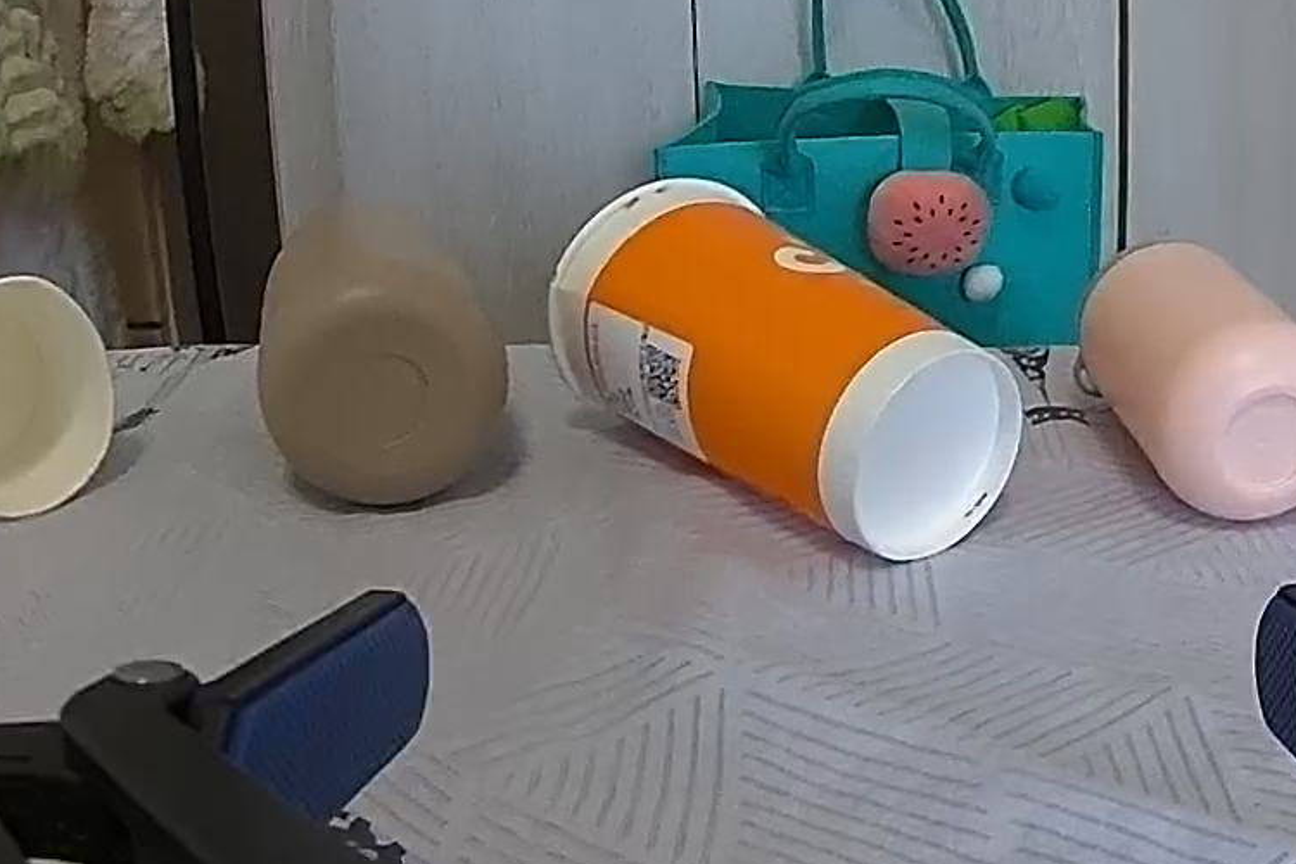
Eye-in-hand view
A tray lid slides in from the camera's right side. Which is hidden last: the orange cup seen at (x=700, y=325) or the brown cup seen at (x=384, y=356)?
The brown cup.
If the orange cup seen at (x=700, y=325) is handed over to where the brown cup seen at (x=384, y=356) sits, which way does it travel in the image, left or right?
Left.
